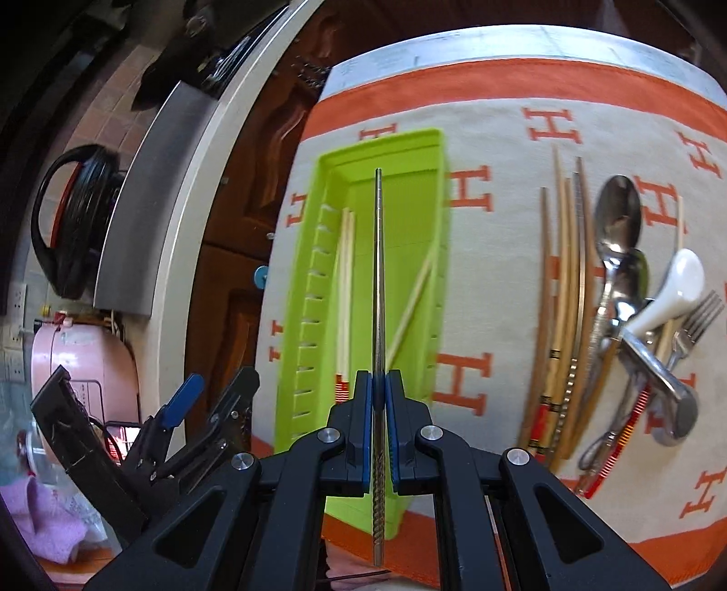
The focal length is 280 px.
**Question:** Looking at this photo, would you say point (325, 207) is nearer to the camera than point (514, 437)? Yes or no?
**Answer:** no

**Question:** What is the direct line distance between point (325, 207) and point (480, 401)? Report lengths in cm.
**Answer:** It comes to 20.1cm.

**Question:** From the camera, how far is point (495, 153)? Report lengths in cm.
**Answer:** About 18.8cm.

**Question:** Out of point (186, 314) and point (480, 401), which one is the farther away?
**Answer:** Probably point (186, 314).

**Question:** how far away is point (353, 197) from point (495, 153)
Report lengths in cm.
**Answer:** Around 13.5cm, point to point.

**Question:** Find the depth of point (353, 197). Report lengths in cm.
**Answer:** Maybe 24.9cm.

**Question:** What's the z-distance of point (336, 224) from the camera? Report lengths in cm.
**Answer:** Depth: 24.5cm.

